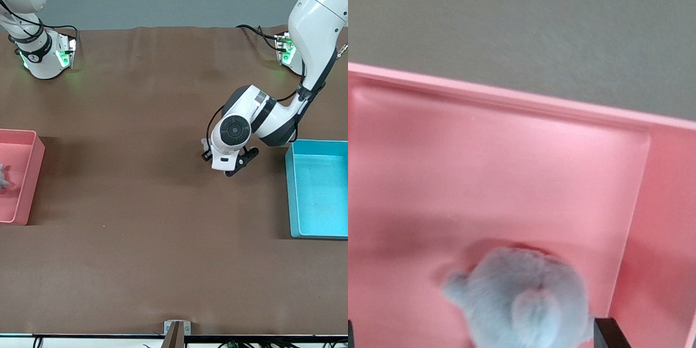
Work out which of the spot at pixel (355, 318) and the toy near (525, 324) is closer to the camera.
1: the spot at pixel (355, 318)
2: the toy near (525, 324)
Answer:
2
How far is the spot at pixel (679, 214) from where the picture was taken?
1: 26 cm
2: 46 cm
3: 14 cm
Answer:
1
I want to know how far the spot at pixel (645, 89) is from the camera.
1: 101 cm
2: 55 cm
3: 29 cm
Answer:
3
How far from the spot at pixel (645, 89) is the toy near (525, 324)?
1: 103 cm
2: 18 cm
3: 58 cm
4: 32 cm
Answer:
2
